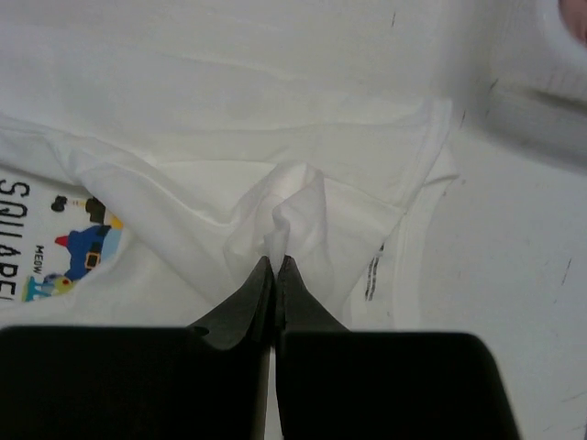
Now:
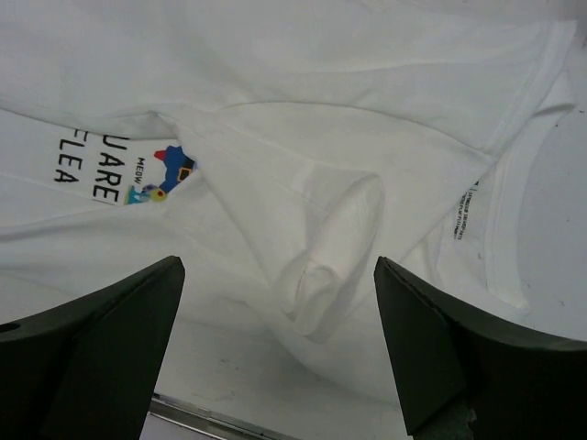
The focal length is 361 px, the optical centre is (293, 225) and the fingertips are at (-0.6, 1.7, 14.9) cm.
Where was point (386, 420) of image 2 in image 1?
out of view
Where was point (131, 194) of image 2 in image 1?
[31, 286]
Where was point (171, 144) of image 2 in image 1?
[74, 228]
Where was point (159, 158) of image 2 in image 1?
[61, 244]
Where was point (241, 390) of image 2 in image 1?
out of view
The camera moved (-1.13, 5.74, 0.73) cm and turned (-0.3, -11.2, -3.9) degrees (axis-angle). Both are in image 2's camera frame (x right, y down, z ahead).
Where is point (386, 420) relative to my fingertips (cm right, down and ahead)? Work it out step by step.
Same point in image 1: out of view, so can't triangulate
Depth ≈ 28.6 cm
Right of the camera ≈ 7.5 cm
Down from the camera ≈ 15.7 cm
From the fingertips = (right, down, depth) − fingertips = (7.5, 15.7, 28.6) − (-0.6, 1.7, 14.9) = (8.1, 14.0, 13.7) cm
Between the fingers? no
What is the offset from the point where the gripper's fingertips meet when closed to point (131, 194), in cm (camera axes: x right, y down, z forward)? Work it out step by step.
Same point in image 1: (31, 286)
Lens distortion: small
With the camera's turn undone = (31, 286) rotated by (0.3, 11.2, 3.9) degrees = (124, 264)
Shift in y = 264 − 194 = 70 px
Pixels from centre = 264 − 225 = 39 px
Depth = (focal length × move down − pixels from centre × move ahead) / shift = (361 × 5.74 − 39 × 0.73) / 70 = (2072.14 − 28.47) / 70 = 2043.67 / 70 = 29.2 cm
Right of the camera = (x − centre x) × depth / focal length = (131 − 293) × 29.2 / 361 = -13.1 cm
Down from the camera = (y − centre y) × depth / focal length = (194 − 225) × 29.2 / 361 = -2.5 cm
From the fingertips = (right, down, depth) − fingertips = (-13.1, -2.5, 29.2) − (-0.6, 1.7, 14.9) = (-12.5, -4.2, 14.3) cm
Between the fingers? no
